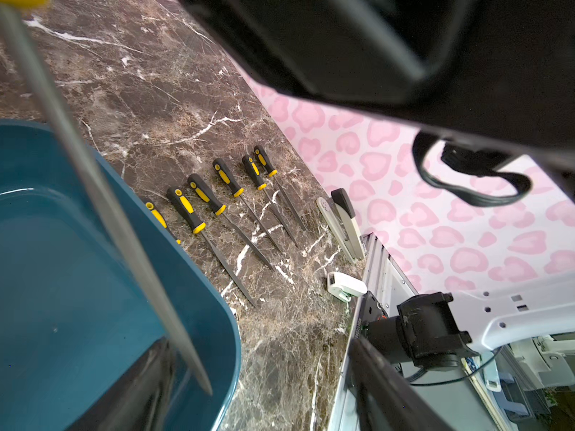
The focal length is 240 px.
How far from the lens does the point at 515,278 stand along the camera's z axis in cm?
62.2

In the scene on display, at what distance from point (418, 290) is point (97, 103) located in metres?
0.810

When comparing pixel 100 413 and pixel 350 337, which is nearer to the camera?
pixel 100 413

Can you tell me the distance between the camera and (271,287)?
0.341 metres

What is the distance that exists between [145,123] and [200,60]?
244mm

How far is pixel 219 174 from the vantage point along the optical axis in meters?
0.364

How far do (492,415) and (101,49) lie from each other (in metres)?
1.064

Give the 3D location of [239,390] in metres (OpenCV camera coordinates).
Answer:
(-0.051, 0.170, 0.247)

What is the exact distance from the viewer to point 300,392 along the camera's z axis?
11.75 inches

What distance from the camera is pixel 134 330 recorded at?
0.649ft

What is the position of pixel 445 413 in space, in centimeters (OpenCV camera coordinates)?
(30.2, 36.0, 50.8)

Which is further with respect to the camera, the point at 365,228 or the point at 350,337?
the point at 365,228

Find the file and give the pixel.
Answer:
[100, 194]

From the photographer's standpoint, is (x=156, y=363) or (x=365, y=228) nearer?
(x=156, y=363)

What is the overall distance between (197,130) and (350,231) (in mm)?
348

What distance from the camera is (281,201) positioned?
452 mm

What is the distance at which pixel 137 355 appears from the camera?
0.192 m

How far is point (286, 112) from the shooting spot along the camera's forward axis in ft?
2.191
